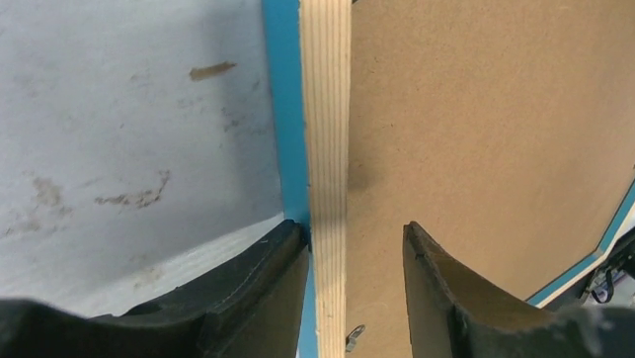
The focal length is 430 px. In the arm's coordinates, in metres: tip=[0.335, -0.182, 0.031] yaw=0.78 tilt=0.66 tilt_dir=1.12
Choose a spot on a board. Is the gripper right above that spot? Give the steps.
Board: at (530, 41)
Going straight down, the gripper lands at: (341, 217)
Offset right in the picture: about 0.102 m
Offset up in the picture: about 0.040 m
Picture right, in the arm's axes = (cos(yaw), sin(yaw)) = (cos(0.78), sin(0.78)) = (0.711, 0.703)
Picture up, in the arm's axes = (-sin(yaw), cos(yaw)) = (-0.703, 0.711)
Move = offset right * picture right + offset up * picture up = 0.102 * (0.711, 0.703) + 0.040 * (-0.703, 0.711) = (0.044, 0.100) m
New position = tip + move = (0.335, -0.182) + (0.044, 0.100) = (0.379, -0.082) m
Distance to move = sqrt(0.044^2 + 0.100^2) = 0.109 m
Lined up (within 0.02 m)? 0.109 >= 0.02, so no
